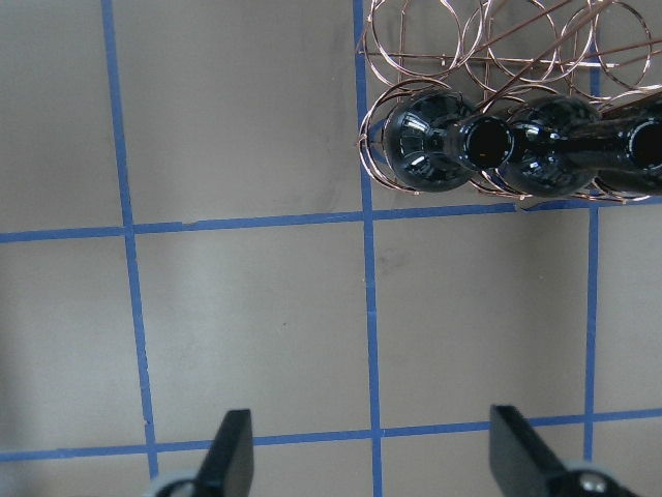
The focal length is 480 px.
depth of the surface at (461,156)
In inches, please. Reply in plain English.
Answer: Close to 9.5 inches.
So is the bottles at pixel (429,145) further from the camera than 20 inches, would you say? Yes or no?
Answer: No
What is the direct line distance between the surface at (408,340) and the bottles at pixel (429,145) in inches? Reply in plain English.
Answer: They're about 10.1 inches apart.
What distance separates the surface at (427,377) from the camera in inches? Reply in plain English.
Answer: 20.3 inches or so.
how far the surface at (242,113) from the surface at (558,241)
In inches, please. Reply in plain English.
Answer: approx 13.8 inches
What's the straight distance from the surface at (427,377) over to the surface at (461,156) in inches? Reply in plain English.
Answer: I'd say 13.1 inches.
